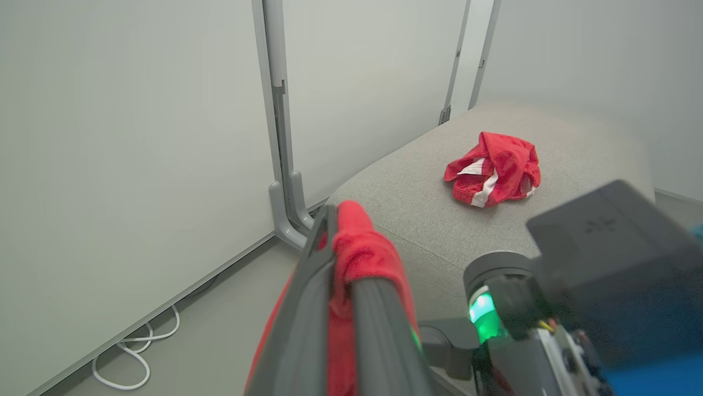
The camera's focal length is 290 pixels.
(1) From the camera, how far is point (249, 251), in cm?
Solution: 81.5 cm
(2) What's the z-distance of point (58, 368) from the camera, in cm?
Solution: 50.3 cm
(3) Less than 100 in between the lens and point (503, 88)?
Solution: Yes
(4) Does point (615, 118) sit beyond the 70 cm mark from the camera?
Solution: Yes
